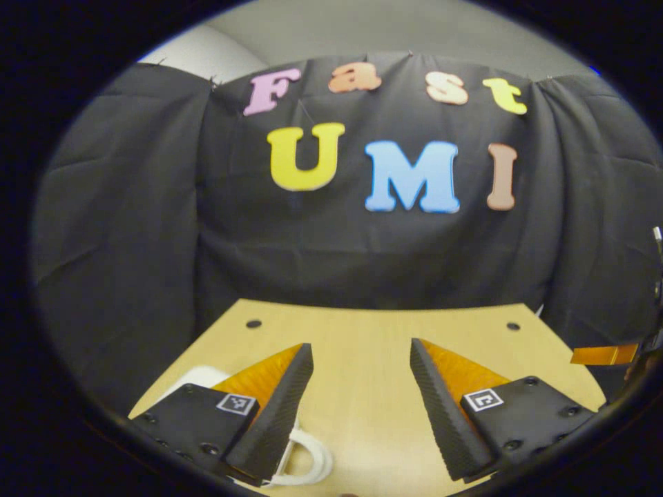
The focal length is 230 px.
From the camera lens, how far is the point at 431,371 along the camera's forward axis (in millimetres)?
84

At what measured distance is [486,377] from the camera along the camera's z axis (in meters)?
0.068

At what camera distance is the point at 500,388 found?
0.053 m

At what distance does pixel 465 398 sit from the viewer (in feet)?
0.181

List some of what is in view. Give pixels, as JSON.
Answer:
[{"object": "small white suitcase", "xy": [203, 377]}, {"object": "wooden table", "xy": [365, 331]}]
